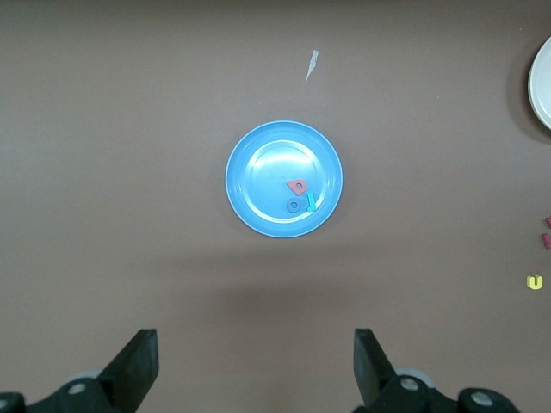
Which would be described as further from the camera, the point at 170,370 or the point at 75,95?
the point at 170,370

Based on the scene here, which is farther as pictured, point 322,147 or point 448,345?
point 448,345

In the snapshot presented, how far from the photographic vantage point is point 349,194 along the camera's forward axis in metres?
0.59

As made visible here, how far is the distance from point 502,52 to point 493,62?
0.02 meters

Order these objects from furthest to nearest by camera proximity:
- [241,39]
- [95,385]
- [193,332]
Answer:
1. [193,332]
2. [241,39]
3. [95,385]

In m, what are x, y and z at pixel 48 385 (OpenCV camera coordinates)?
(-0.423, 0.323, 0.611)

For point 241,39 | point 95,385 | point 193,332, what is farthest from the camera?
point 193,332

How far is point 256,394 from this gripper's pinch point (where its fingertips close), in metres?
0.53

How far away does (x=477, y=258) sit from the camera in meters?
0.60

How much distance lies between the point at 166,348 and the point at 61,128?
432 mm

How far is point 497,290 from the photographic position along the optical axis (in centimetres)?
60.9

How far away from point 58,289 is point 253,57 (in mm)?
541

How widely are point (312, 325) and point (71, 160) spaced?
520 mm

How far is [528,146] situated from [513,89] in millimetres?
105

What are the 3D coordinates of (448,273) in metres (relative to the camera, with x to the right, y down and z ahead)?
(0.311, 0.115, 0.605)

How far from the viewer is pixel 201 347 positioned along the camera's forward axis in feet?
2.00

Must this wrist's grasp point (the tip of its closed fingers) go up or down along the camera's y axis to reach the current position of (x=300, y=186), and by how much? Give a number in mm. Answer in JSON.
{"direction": "up", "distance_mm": 104}

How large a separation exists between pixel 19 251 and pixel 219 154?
1.315 ft

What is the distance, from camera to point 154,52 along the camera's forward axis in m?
0.56

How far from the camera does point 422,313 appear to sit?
0.61m

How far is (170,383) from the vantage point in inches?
24.19

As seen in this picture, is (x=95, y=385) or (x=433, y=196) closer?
(x=95, y=385)

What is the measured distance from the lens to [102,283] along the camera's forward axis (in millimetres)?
599

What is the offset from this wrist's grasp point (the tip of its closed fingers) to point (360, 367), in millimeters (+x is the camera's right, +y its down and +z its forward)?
(45, 4, -25)

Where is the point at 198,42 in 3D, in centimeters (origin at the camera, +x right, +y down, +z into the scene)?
(-13.6, -28.6, 56.5)

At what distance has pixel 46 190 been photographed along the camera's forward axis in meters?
0.58

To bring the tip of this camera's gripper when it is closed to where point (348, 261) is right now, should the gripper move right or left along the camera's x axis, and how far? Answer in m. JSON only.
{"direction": "right", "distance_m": 0.136}
